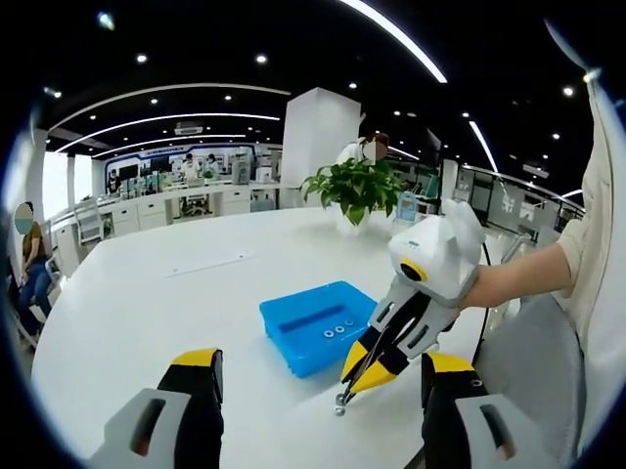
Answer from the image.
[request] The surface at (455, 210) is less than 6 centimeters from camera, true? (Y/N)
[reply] N
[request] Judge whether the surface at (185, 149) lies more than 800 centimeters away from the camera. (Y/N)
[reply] N
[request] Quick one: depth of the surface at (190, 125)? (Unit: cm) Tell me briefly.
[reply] The surface at (190, 125) lies at roughly 382.9 centimeters from the camera.
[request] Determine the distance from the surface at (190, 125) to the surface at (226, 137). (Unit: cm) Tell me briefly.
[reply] Measured point to point, the surface at (190, 125) and the surface at (226, 137) are 116.5 centimeters apart.
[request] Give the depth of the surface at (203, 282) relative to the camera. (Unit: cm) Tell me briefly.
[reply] The surface at (203, 282) lies at roughly 41.4 centimeters from the camera.
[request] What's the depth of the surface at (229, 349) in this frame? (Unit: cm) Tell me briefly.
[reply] Looking through the camera, the surface at (229, 349) is about 26.0 centimeters away.
